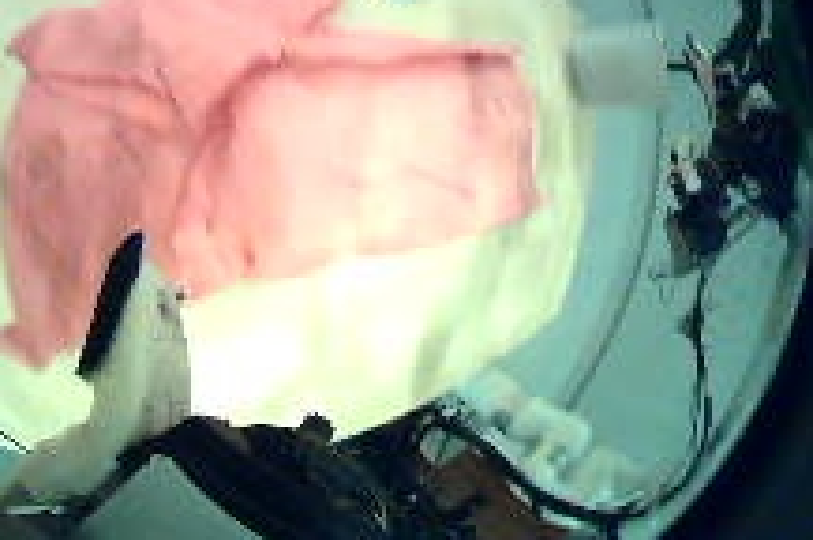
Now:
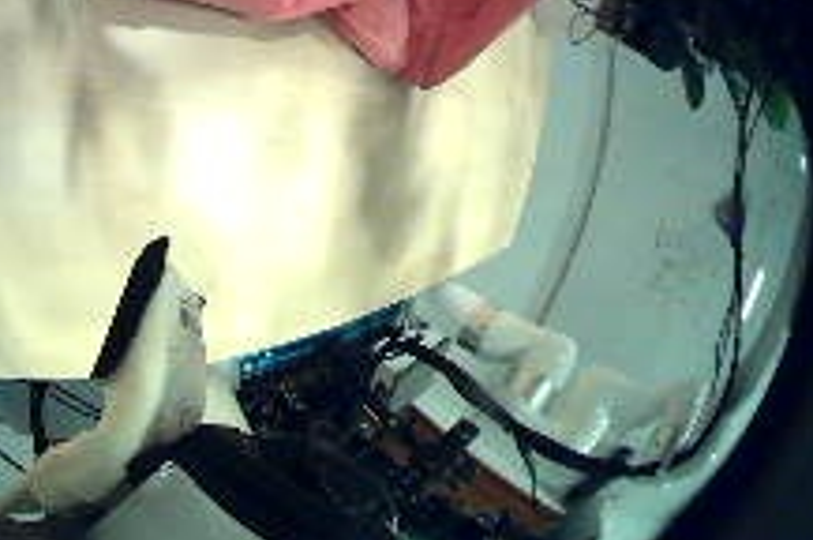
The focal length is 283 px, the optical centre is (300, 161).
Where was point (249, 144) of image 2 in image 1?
[302, 347]
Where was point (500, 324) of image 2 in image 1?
[531, 408]
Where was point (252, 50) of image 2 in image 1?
[298, 290]
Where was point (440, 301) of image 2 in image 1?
[480, 388]
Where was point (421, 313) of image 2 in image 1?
[462, 394]
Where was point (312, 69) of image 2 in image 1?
[349, 285]
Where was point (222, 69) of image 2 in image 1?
[276, 309]
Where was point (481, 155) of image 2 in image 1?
[521, 268]
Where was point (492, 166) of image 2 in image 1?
[534, 269]
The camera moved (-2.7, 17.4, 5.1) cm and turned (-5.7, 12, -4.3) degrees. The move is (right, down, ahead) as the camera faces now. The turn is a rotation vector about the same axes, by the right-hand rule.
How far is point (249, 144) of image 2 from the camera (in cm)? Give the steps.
Same point in image 1: (302, 347)
Lens distortion: too large to triangulate
Depth by eye ≈ 21.8 cm
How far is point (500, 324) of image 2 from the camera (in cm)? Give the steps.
Same point in image 1: (531, 408)
Lens distortion: too large to triangulate
Depth by eye ≈ 35.8 cm
